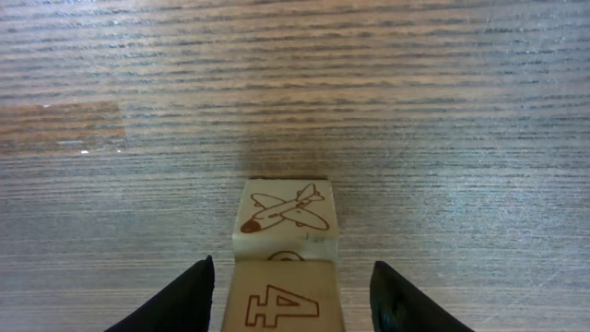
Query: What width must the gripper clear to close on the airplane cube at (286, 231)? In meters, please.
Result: roughly 0.029 m
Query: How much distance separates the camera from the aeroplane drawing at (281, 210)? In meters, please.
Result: roughly 0.092 m
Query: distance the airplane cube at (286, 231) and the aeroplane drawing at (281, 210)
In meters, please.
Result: roughly 0.009 m
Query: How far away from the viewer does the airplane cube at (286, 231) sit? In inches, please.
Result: roughly 3.3 in
